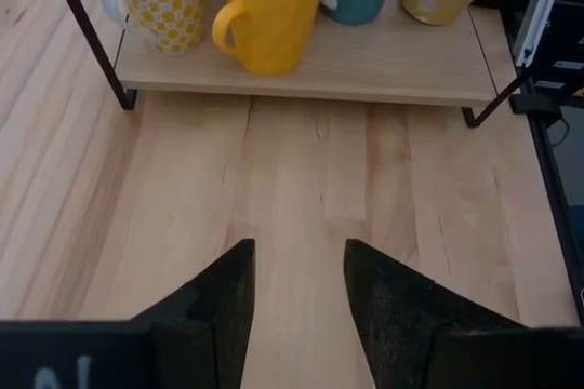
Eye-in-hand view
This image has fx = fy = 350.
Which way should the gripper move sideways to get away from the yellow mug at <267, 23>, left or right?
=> right
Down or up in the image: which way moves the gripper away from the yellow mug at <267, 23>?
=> down
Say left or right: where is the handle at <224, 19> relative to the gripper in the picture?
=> left
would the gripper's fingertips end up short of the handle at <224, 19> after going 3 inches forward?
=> yes
